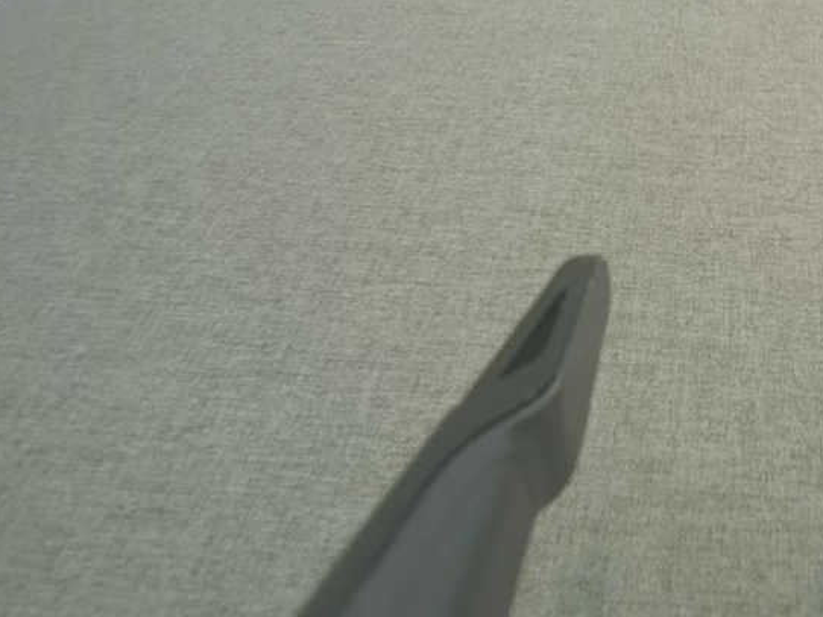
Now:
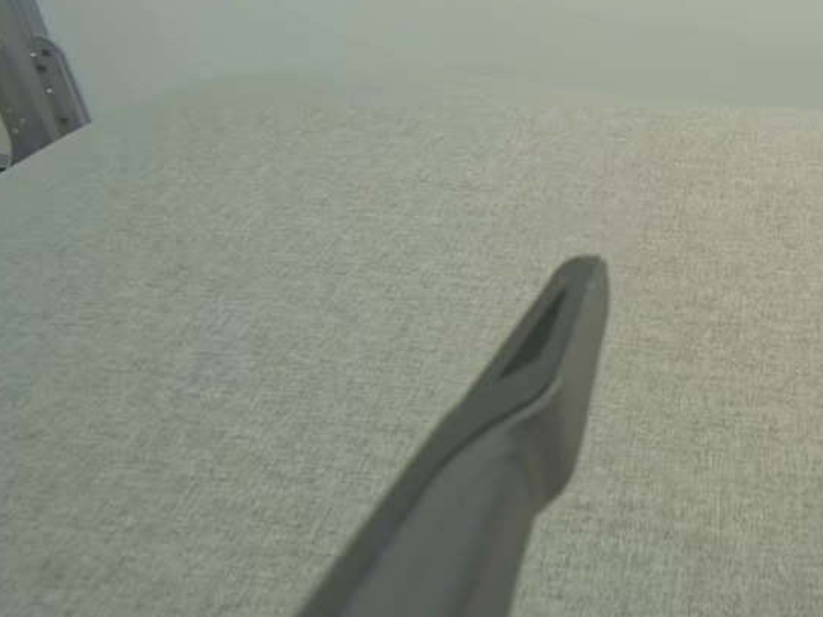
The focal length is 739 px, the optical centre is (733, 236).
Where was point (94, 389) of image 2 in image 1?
[41, 220]
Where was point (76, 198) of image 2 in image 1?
[19, 40]
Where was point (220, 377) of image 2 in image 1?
[176, 202]
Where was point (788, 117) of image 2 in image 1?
out of view
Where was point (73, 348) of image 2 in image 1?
[17, 181]
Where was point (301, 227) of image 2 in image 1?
[259, 53]
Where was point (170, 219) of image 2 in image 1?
[118, 53]
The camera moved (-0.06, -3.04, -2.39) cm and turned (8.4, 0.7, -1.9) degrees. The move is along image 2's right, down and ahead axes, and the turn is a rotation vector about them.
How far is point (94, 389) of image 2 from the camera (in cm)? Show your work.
In image 1: (41, 220)
Lens distortion: too large to triangulate
Estimated depth ≈ 22.7 cm
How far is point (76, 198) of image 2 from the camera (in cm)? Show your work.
In image 1: (19, 40)
Lens distortion: too large to triangulate
Estimated depth ≈ 32.0 cm
